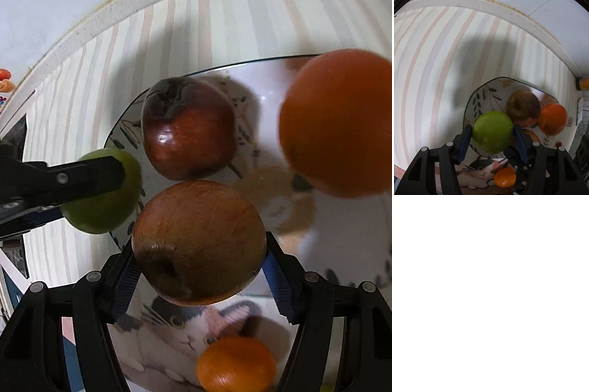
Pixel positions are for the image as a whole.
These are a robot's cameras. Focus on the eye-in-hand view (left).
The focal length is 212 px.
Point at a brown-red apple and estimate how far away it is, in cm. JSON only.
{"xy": [197, 242], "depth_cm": 7.6}
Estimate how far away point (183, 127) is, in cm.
10.2
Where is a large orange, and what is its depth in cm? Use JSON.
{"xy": [348, 123], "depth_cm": 6.2}
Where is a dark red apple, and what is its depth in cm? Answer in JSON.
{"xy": [187, 127], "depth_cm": 10.2}
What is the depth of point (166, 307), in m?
0.177
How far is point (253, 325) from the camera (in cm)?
14.2
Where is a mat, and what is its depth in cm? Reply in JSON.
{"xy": [182, 335], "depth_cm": 16.8}
